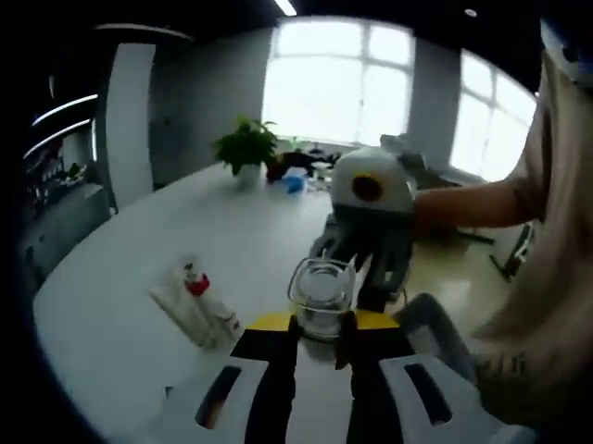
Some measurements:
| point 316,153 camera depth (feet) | 4.8 |
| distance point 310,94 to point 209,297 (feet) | 7.5 |
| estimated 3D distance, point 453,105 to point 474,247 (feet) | 6.1 |
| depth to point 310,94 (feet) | 6.1 |
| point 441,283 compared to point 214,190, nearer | point 214,190 |
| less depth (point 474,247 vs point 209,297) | point 209,297 |
